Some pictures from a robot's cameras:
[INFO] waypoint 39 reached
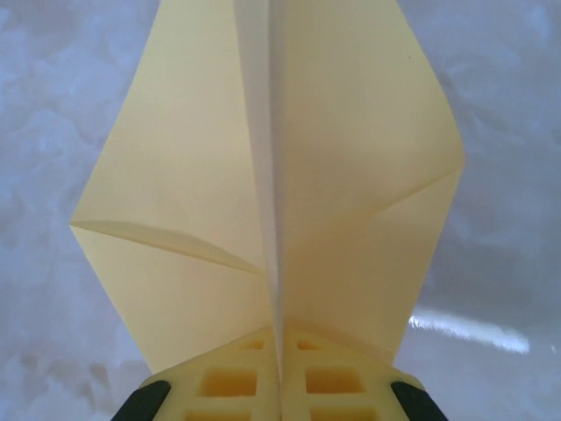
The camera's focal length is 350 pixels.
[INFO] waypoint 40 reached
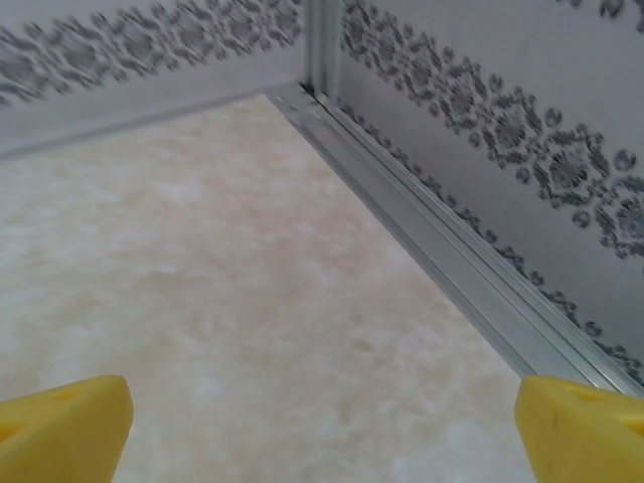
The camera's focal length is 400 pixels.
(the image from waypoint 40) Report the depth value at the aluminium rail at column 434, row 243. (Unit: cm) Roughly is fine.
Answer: Around 35 cm
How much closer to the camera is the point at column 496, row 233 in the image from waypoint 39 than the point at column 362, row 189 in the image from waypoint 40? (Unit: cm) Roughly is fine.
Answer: 25 cm
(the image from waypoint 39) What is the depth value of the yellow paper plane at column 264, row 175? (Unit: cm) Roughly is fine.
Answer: Around 17 cm
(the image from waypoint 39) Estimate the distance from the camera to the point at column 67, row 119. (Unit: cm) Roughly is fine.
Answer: Around 18 cm
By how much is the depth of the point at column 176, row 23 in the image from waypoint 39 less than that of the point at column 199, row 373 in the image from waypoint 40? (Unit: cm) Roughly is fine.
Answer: 8 cm
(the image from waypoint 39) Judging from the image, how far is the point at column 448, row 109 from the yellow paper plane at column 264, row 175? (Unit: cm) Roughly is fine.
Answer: Around 9 cm
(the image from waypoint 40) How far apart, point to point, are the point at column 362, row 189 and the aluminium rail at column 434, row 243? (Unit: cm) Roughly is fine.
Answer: Around 9 cm
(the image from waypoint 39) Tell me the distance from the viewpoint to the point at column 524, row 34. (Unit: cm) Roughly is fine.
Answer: Around 17 cm
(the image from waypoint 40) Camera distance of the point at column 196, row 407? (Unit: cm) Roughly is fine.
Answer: Around 25 cm
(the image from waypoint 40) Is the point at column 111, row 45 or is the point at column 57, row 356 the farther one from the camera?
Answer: The point at column 111, row 45
